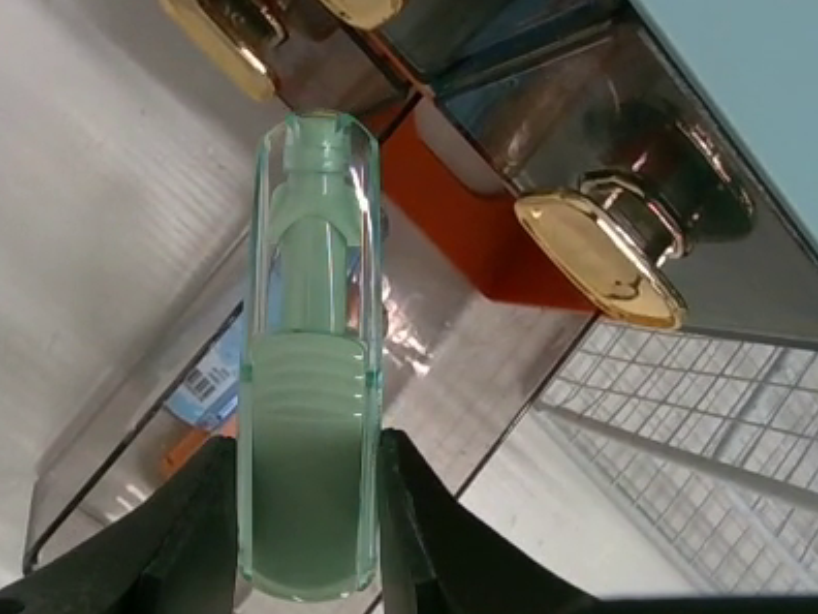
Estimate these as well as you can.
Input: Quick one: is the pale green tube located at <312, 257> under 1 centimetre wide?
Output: no
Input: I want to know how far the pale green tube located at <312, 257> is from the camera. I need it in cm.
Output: 13.4 centimetres
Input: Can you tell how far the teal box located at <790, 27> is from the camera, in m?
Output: 0.128 metres
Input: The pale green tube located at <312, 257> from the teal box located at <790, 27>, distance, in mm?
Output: 84 millimetres
